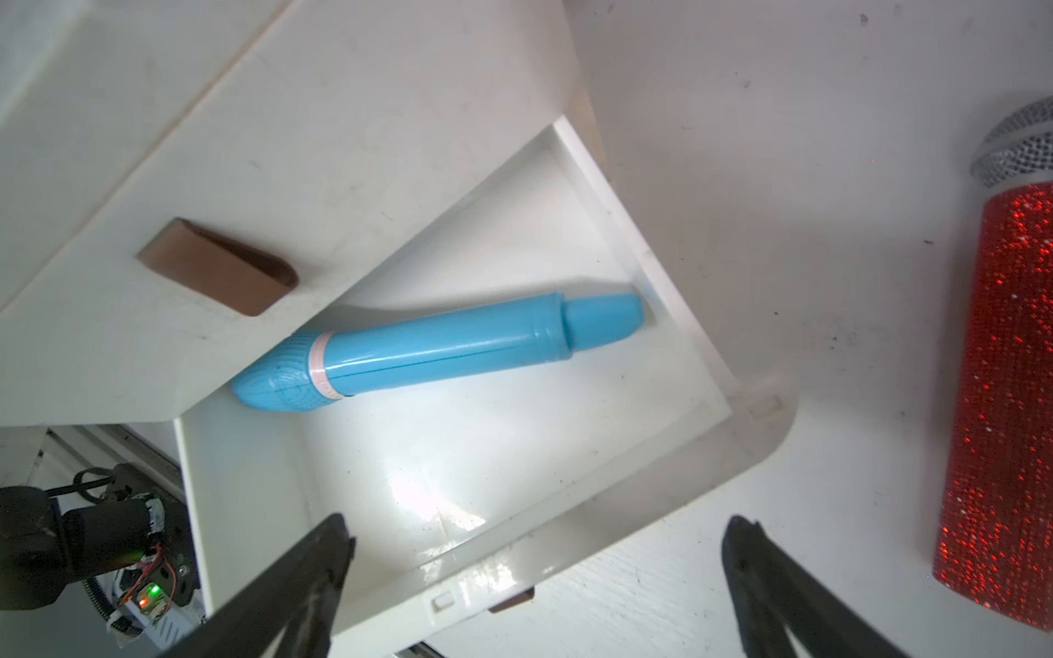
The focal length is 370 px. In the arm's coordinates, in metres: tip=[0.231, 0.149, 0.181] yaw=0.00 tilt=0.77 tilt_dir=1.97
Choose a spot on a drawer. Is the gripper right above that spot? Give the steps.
Drawer: pixel (484, 478)
Going straight down, the gripper lands at: (564, 511)
Gap right in the picture ≈ -0.062 m
Gap up in the picture ≈ -0.001 m
Picture right, in the arm's axes = (cos(yaw), sin(yaw)) = (cos(0.00), sin(0.00)) = (1.000, 0.000)
Picture up, in the arm's axes = (-sin(yaw), cos(yaw)) = (0.000, 1.000)
Move = gap right × picture right + gap up × picture up = -0.062 × (1.000, 0.000) + (-0.001) × (0.000, 1.000) = (-0.062, -0.001) m
New position = tip + move = (0.231, 0.149) + (-0.062, -0.001) = (0.169, 0.148) m
Length of the move = √((-0.062)² + (-0.001)²) = 0.062 m
Lined up (within 0.02 m)? 0.062 ≥ 0.02, so no
